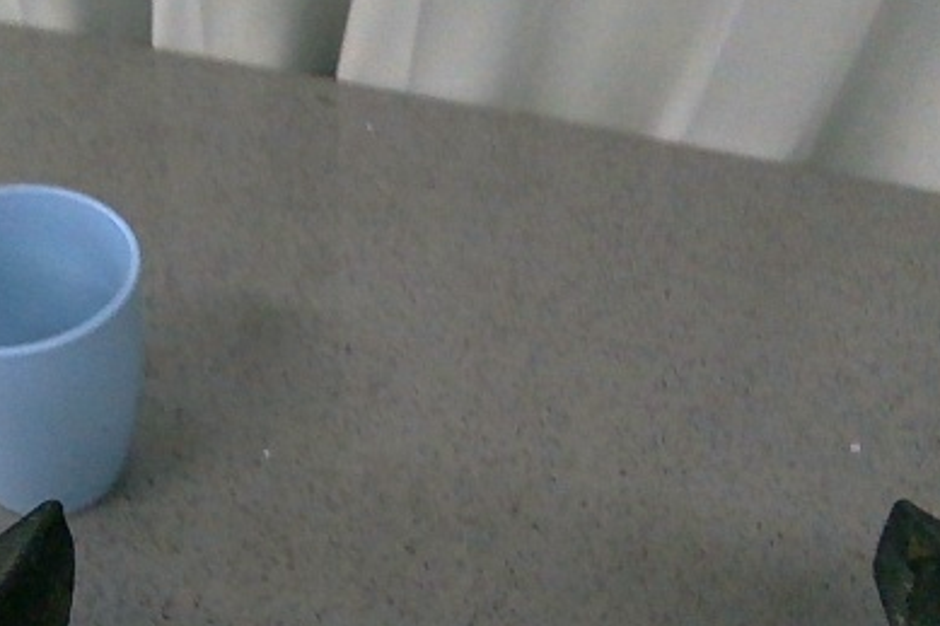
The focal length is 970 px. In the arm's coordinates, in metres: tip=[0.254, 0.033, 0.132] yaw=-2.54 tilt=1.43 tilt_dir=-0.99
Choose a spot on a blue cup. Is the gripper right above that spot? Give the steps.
Blue cup: at (8, 283)
Where the gripper would land: below the picture
Offset right in the picture ≈ -0.123 m
Offset up in the picture ≈ 0.208 m
Picture right, in the arm's axes = (cos(yaw), sin(yaw)) = (cos(-2.54), sin(-2.54)) = (-0.824, -0.566)
Picture up, in the arm's axes = (-sin(yaw), cos(yaw)) = (0.566, -0.824)
Move = offset right × picture right + offset up × picture up = -0.123 × (-0.824, -0.566) + 0.208 × (0.566, -0.824) = (0.219, -0.102) m
Target = tip + move = (0.254, 0.033) + (0.219, -0.102) = (0.473, -0.069) m
Length of the move = √(0.219² + (-0.102)²) = 0.242 m
Lined up (within 0.02 m)? 0.242 ≥ 0.02, so no
